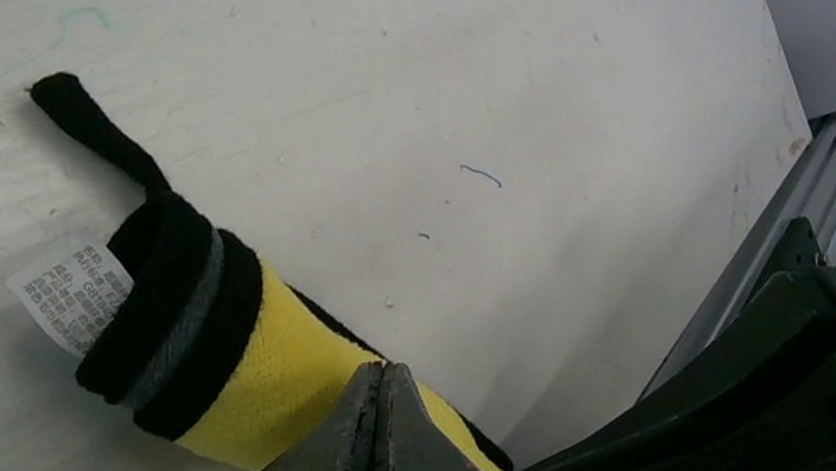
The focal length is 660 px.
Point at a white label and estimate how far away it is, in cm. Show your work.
Position in the image: (75, 293)
Edges: (39, 323), (110, 252)
Size in the image = sqrt((110 - 39)^2 + (323 - 252)^2) = 100 px
True size ≈ 2.0 cm
Depth = focal length * true size / size in the image = 660 * 2.0 / 100 = 13.2 cm
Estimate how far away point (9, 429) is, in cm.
14.5
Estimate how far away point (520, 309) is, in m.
0.270
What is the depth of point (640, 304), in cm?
33.4
